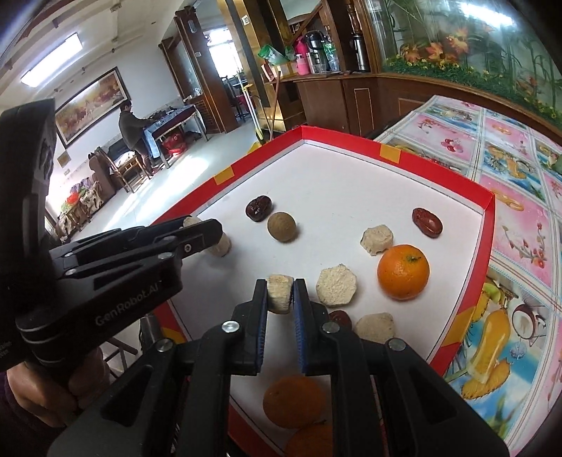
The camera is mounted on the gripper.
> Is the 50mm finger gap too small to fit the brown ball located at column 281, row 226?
No.
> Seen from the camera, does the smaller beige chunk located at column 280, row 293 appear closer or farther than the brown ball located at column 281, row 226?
Closer.
